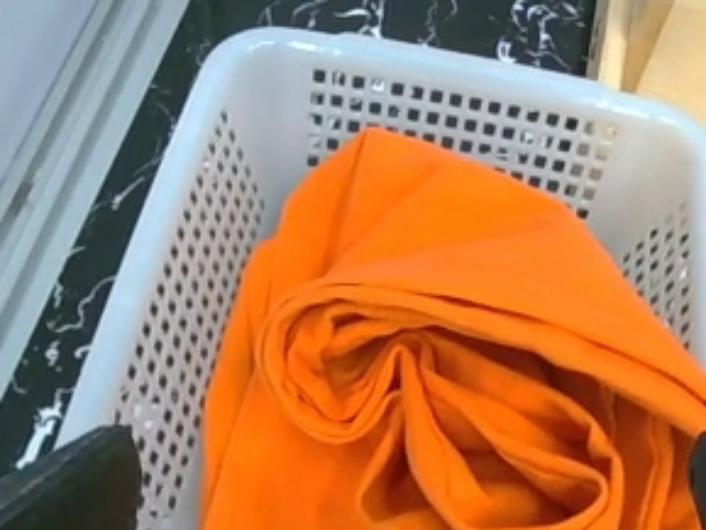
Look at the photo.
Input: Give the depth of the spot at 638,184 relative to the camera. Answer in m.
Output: 0.504m
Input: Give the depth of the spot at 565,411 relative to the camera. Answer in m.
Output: 0.363m
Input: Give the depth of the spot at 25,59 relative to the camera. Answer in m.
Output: 0.622m
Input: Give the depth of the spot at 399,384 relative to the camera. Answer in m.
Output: 0.408m
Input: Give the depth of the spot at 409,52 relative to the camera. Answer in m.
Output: 0.497m
